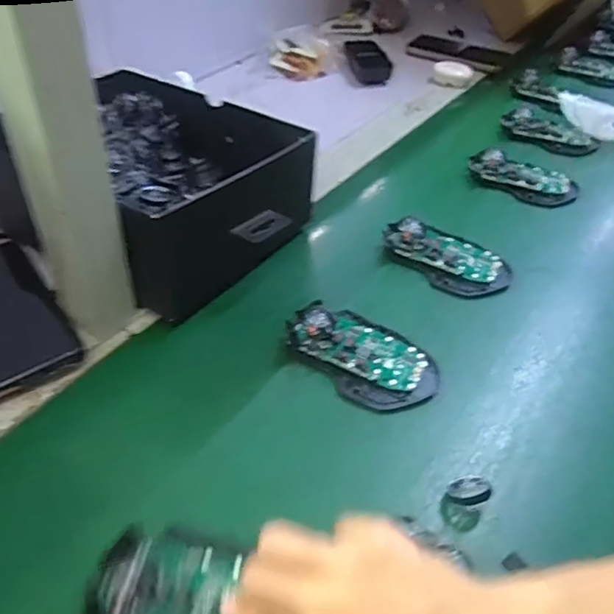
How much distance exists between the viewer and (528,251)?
1.867 feet

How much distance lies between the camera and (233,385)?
418 millimetres

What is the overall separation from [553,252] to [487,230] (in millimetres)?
73

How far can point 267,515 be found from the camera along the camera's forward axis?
0.36 m

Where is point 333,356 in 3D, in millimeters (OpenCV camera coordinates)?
(20, 36, 425)

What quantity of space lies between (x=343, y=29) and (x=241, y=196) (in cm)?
67.3

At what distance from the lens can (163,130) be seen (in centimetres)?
59.2

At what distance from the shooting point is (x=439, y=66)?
2.910 feet

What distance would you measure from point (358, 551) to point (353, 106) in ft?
2.21

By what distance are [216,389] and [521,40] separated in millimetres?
917

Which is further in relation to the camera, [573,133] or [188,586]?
[573,133]

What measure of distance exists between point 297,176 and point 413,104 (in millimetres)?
347

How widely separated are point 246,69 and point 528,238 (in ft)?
1.73

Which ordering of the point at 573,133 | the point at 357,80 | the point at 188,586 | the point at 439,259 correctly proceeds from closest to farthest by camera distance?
the point at 188,586
the point at 439,259
the point at 573,133
the point at 357,80

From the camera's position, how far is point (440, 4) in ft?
3.96

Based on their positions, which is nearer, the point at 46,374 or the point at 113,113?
the point at 46,374

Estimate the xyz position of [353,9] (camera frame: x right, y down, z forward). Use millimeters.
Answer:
(89, -565, 1109)

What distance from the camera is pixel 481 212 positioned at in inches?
24.37

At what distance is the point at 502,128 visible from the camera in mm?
755

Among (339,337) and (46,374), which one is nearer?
(46,374)

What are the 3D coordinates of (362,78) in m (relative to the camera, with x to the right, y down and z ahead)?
(0.082, -0.336, 0.856)

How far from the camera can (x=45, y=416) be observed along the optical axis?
385 millimetres

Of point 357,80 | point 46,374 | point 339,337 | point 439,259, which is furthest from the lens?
point 357,80
